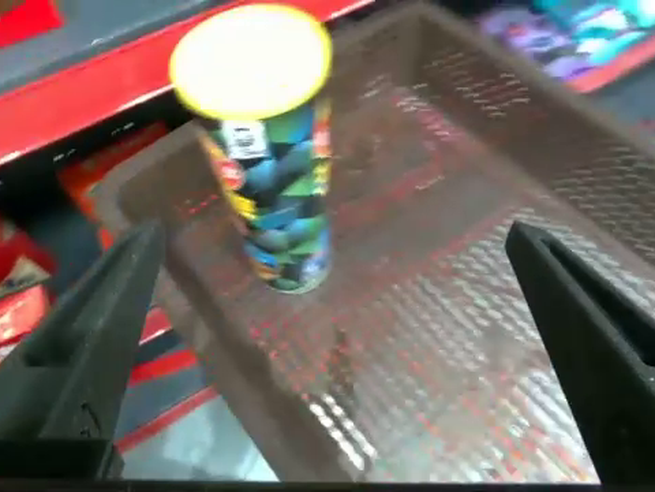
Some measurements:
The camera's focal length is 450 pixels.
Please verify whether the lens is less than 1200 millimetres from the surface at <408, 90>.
yes
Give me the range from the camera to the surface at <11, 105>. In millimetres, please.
roughly 300 millimetres
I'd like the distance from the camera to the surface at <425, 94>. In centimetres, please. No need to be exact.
roughly 48 centimetres
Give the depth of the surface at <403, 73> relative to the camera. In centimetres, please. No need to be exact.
roughly 48 centimetres
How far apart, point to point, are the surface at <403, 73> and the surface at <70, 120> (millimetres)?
roughly 326 millimetres
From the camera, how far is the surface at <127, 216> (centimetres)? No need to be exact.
roughly 32 centimetres
